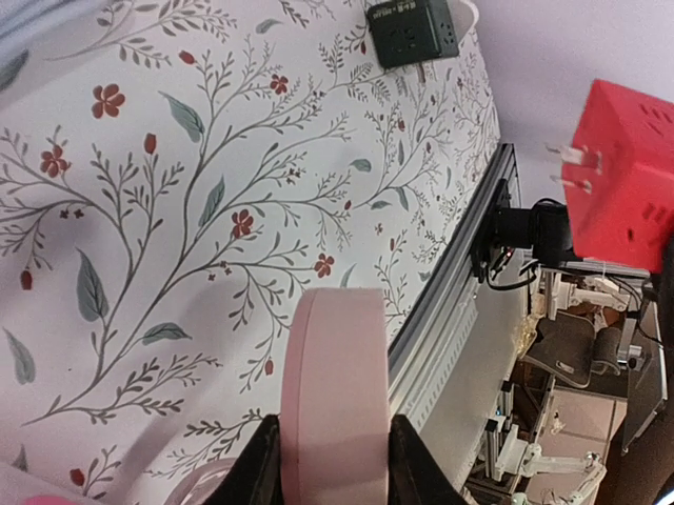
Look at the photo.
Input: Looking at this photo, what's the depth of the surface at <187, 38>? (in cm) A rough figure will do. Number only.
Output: 15
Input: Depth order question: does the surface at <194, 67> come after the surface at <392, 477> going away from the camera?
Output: Yes
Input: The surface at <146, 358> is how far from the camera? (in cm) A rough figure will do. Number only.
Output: 15
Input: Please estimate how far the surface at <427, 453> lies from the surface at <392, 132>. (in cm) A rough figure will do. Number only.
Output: 27
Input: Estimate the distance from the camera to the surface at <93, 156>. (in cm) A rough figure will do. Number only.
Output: 13
